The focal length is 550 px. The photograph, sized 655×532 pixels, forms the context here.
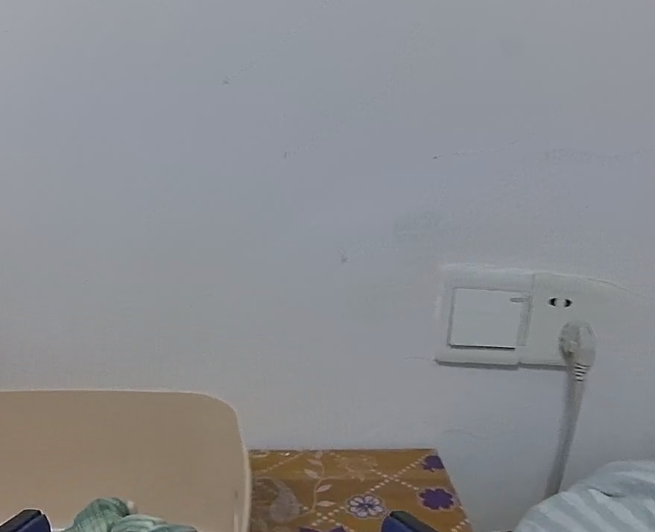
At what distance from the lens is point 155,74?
16.46 inches

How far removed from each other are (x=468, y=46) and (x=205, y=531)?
43.7 cm

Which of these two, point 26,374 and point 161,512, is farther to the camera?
point 26,374

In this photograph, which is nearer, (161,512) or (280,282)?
(161,512)

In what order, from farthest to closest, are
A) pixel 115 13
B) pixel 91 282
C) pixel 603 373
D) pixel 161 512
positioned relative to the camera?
pixel 603 373 > pixel 91 282 > pixel 115 13 > pixel 161 512

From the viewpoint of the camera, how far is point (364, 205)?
1.513 feet

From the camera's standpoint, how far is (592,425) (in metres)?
0.534

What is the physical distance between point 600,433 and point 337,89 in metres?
0.434

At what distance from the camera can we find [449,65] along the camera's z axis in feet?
1.455

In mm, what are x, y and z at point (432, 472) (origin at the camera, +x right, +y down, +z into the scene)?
(99, 180, 470)

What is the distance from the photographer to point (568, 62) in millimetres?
452

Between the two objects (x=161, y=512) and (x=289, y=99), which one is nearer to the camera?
(x=161, y=512)

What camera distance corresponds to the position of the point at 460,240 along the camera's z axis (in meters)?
0.476

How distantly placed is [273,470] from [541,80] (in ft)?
1.382

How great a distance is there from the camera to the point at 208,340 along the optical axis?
47.0 centimetres

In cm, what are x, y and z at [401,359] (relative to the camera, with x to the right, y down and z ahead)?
(6.7, 8.2, 49.3)

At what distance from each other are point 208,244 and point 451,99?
0.238 meters

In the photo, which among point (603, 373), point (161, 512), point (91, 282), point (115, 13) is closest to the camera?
point (161, 512)

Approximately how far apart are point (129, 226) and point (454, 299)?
0.933 ft

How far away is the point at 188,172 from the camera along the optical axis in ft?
1.439

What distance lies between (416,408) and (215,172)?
0.908 feet

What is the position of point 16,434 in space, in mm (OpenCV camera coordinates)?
(-215, 111, 330)

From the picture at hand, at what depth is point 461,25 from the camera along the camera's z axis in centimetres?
43.7
